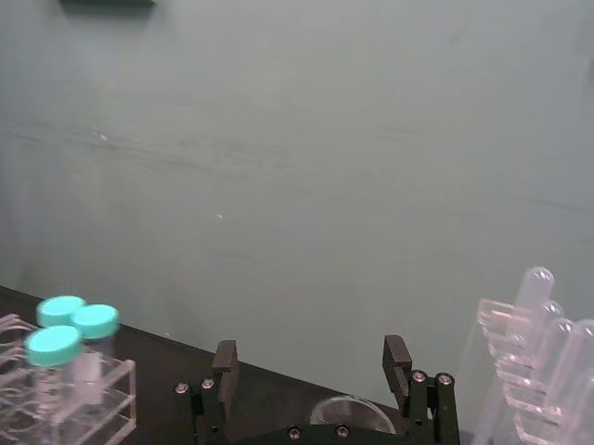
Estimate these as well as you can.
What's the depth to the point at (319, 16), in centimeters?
65.7 cm from the camera.
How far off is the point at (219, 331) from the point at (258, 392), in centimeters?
roughly 53.6 cm
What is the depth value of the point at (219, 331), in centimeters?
I'd say 92.1 cm.
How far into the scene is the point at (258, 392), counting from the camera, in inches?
It's 16.3 in away.
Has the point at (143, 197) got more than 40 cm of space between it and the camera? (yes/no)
yes
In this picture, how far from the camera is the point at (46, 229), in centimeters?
The point at (46, 229) sits about 99.1 cm away.
